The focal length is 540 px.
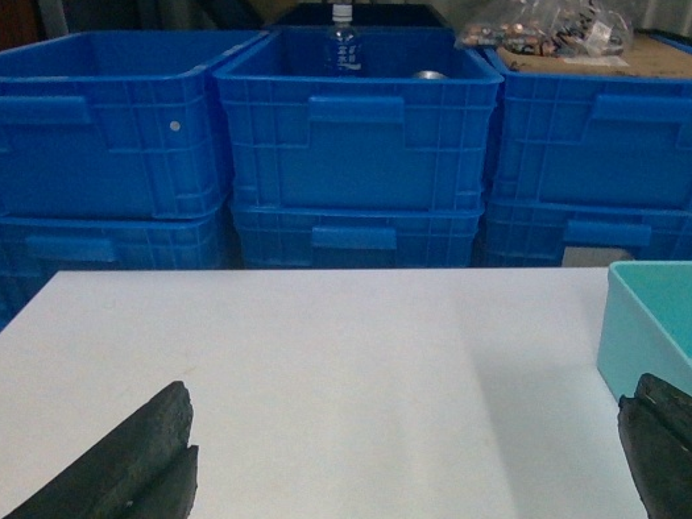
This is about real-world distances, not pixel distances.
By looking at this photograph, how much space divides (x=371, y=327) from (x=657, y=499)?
43.6cm

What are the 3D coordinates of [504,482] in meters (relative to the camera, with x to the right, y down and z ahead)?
(0.109, 0.155, 0.361)

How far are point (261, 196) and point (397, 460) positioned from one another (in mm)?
367

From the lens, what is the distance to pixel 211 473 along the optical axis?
37.7cm

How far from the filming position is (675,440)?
8.5 centimetres

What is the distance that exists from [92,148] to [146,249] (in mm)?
123

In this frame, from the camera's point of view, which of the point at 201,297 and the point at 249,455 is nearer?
the point at 249,455

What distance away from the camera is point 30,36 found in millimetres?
891

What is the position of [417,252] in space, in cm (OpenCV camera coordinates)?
(8.9, -0.9, 66.2)

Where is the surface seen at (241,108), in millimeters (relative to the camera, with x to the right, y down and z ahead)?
(-113, -164, 588)

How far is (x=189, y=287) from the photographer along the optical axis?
0.591 meters

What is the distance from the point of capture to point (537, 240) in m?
0.685

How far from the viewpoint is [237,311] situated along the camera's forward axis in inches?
21.72

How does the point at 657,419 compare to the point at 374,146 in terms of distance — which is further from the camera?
the point at 374,146

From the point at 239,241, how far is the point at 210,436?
0.354 m

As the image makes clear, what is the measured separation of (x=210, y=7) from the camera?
4.360 feet

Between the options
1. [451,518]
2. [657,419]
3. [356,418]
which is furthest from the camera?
[356,418]

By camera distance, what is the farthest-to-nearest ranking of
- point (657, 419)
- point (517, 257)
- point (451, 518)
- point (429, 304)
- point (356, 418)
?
point (517, 257) > point (429, 304) > point (356, 418) > point (451, 518) > point (657, 419)

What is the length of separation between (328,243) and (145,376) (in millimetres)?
263

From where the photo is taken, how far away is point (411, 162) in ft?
1.996

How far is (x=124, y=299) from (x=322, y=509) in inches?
13.18

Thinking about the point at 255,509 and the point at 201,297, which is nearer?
the point at 255,509

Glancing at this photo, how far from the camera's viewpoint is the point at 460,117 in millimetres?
581
